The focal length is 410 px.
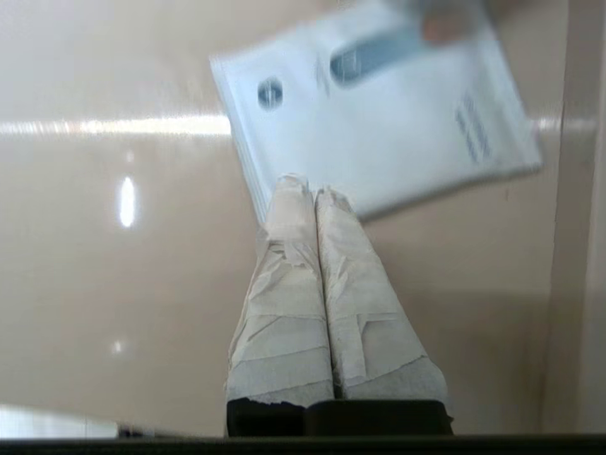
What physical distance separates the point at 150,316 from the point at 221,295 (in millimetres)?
41

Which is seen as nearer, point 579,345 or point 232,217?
point 579,345

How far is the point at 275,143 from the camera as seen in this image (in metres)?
0.194

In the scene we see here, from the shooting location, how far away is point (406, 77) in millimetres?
184

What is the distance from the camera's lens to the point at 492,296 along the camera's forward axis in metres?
0.183

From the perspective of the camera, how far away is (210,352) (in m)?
0.206

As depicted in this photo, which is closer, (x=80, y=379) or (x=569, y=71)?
(x=569, y=71)

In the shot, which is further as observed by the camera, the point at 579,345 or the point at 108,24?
the point at 108,24

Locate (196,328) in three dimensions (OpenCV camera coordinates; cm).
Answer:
(-5.4, 5.2, 20.7)

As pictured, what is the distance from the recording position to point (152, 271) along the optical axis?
0.694 feet

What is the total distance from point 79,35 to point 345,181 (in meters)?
0.169

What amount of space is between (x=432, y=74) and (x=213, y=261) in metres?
0.133

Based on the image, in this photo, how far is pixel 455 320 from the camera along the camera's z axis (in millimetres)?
186

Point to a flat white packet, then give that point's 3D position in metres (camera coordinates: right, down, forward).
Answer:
[377, 114], at (0.033, -0.050, 0.186)

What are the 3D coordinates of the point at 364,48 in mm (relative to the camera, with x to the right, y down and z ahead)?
(27, -81, 188)

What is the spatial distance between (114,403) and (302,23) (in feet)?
0.715

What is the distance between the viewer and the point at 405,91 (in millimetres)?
184

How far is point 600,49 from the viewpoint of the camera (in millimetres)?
156
